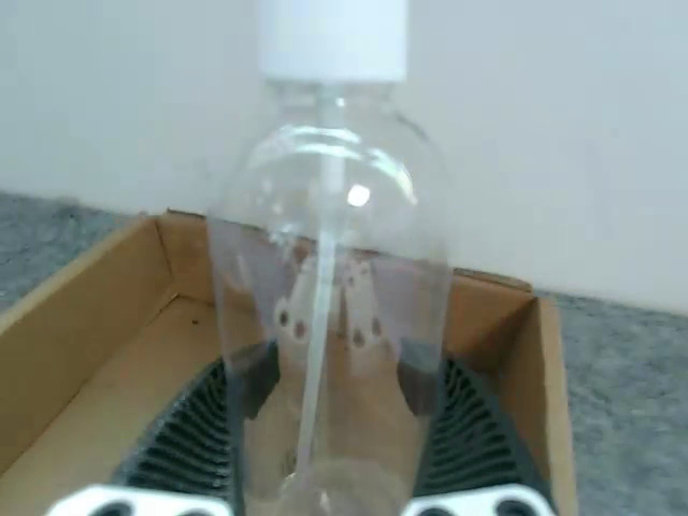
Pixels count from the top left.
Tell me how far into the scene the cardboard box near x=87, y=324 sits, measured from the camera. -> 0.169 meters
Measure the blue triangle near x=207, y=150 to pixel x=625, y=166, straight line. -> No blue triangle visible
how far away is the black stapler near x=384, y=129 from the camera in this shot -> Not in this picture
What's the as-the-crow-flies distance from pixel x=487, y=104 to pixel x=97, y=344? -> 0.172 meters
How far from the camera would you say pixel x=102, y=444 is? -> 0.156 meters
